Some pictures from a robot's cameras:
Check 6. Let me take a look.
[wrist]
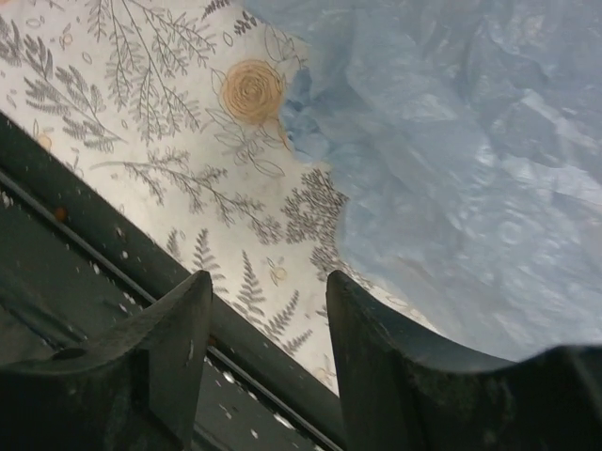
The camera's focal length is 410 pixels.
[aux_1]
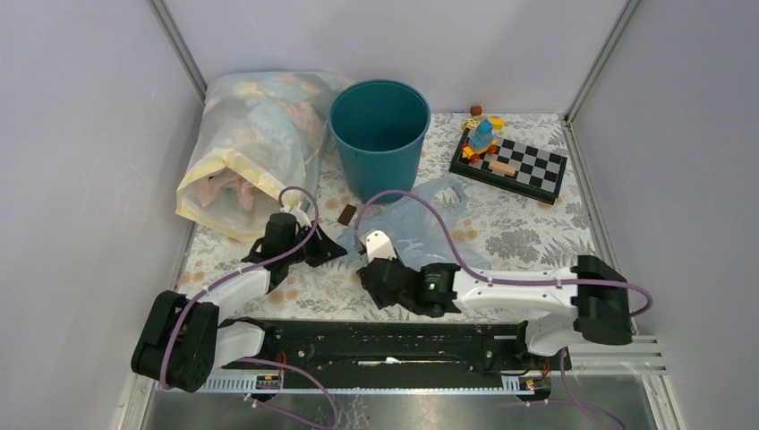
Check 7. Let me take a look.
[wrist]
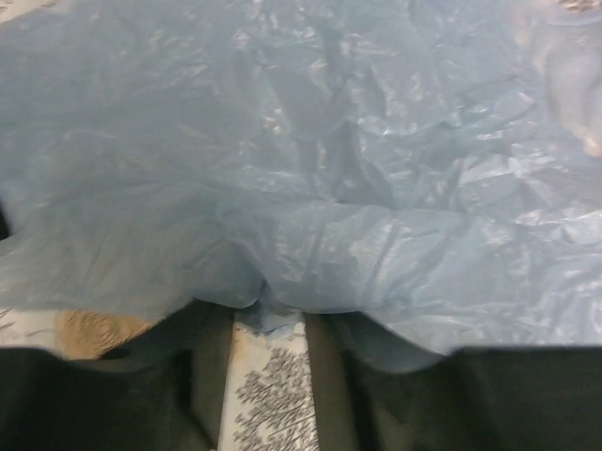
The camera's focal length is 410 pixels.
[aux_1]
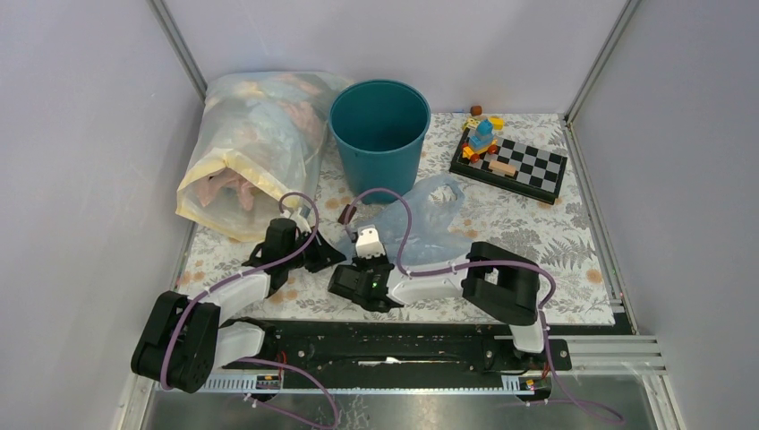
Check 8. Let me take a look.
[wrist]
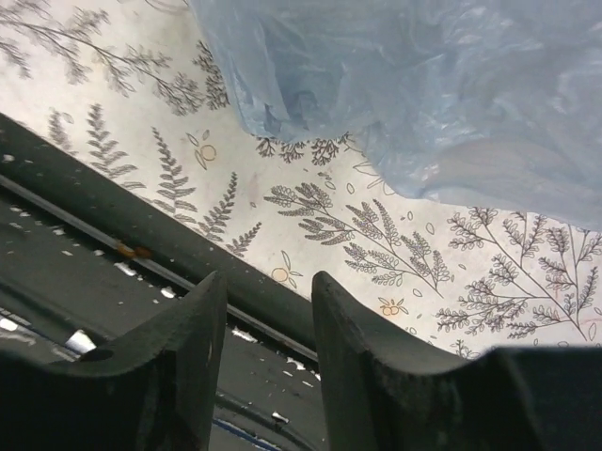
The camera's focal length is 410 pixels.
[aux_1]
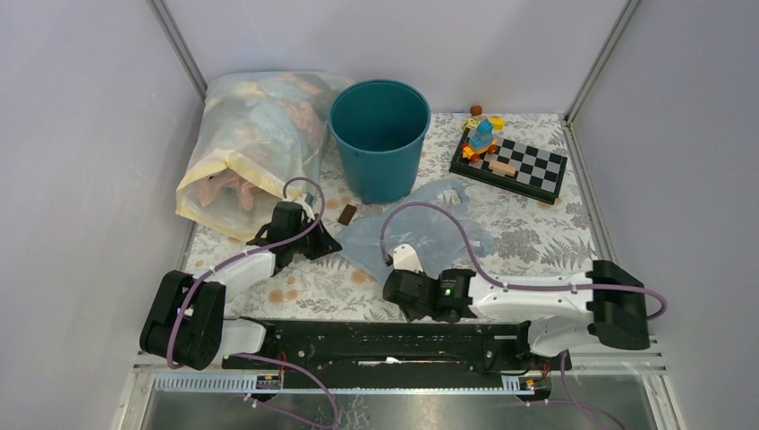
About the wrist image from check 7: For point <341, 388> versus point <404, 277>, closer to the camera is point <341, 388>.
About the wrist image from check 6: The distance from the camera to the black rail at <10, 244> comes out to 25.2 centimeters.
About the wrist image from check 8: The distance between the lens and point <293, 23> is 18.1 centimeters.
